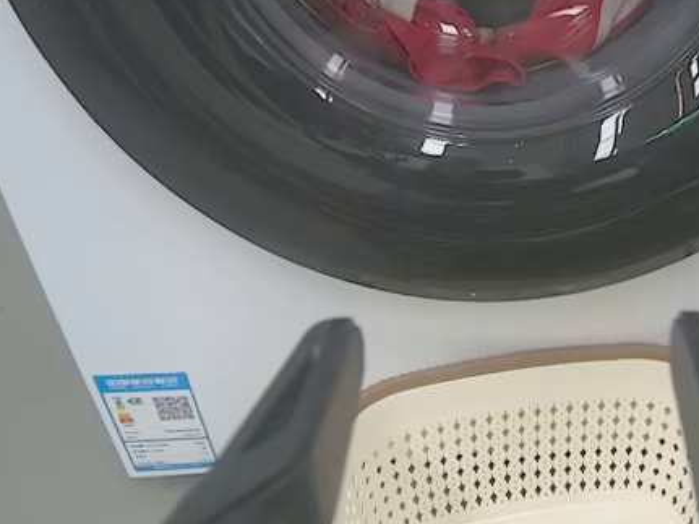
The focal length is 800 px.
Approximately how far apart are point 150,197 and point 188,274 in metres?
0.063

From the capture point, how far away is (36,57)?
0.484 m

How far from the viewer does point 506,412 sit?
0.605 meters

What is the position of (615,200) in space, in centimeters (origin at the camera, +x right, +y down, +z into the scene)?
(16.0, -3.7, 45.9)

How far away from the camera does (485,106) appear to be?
513 mm

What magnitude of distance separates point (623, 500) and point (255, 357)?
1.052 ft

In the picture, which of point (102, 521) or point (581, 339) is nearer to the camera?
point (581, 339)

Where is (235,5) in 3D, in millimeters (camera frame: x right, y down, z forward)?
(-62, -143, 467)

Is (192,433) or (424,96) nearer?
(424,96)

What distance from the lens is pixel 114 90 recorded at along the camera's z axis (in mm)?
459

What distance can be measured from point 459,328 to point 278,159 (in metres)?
0.195

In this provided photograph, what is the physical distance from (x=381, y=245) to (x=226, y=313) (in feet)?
0.485

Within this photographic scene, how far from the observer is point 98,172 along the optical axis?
1.739 ft

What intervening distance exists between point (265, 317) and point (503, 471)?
0.229m

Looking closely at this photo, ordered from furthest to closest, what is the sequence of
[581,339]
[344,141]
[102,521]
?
[102,521]
[581,339]
[344,141]

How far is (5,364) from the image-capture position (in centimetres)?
87.0

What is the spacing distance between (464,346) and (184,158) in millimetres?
245

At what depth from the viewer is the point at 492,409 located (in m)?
0.602

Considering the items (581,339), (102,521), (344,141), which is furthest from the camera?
(102,521)

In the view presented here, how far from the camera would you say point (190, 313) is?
0.592m

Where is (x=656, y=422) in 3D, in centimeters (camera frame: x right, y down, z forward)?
(24.0, 12.9, 58.9)

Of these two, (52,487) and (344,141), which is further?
(52,487)

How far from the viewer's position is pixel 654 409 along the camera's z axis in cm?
58.7
